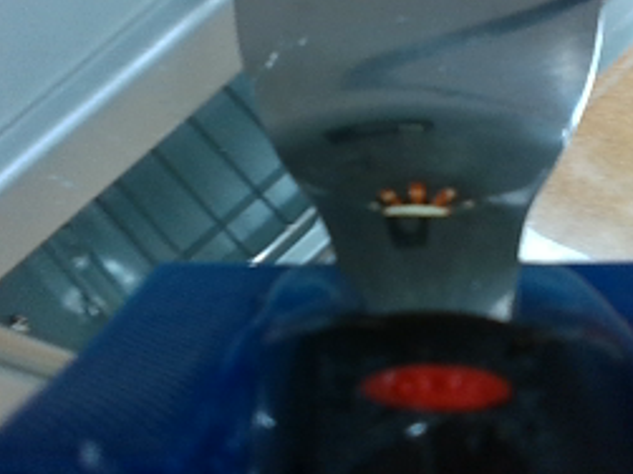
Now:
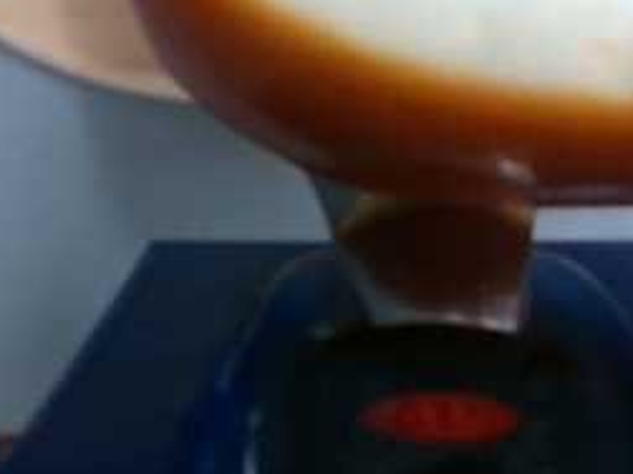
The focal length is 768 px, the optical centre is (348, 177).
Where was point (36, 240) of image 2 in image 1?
out of view
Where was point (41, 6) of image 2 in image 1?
out of view
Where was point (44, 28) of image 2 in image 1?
out of view
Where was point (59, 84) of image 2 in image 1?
out of view
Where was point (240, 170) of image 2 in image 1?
out of view
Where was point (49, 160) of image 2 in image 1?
out of view
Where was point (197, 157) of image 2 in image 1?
out of view
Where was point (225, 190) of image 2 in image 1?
out of view
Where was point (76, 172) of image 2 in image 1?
out of view
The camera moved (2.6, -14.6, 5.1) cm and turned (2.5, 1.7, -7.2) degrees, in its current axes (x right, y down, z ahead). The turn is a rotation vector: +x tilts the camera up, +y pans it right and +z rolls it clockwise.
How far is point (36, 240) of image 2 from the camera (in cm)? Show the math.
Same point in image 1: out of view, so can't triangulate
Depth: about 15.4 cm
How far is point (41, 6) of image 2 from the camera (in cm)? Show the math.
Same point in image 1: out of view, so can't triangulate
Depth: about 15.2 cm
